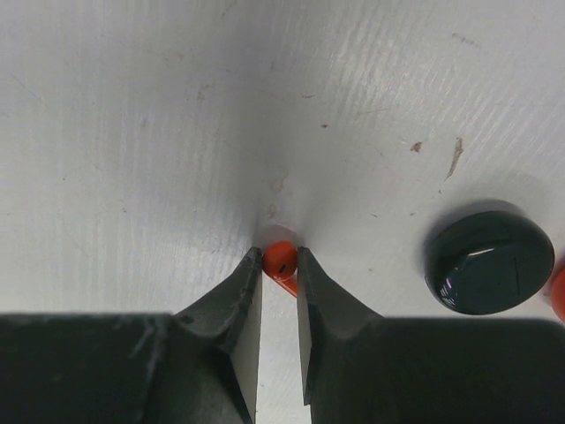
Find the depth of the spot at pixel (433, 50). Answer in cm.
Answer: 10.8
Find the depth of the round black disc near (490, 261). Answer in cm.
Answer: 13.2
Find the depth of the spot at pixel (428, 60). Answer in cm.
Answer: 11.0
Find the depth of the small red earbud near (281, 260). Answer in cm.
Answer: 14.5
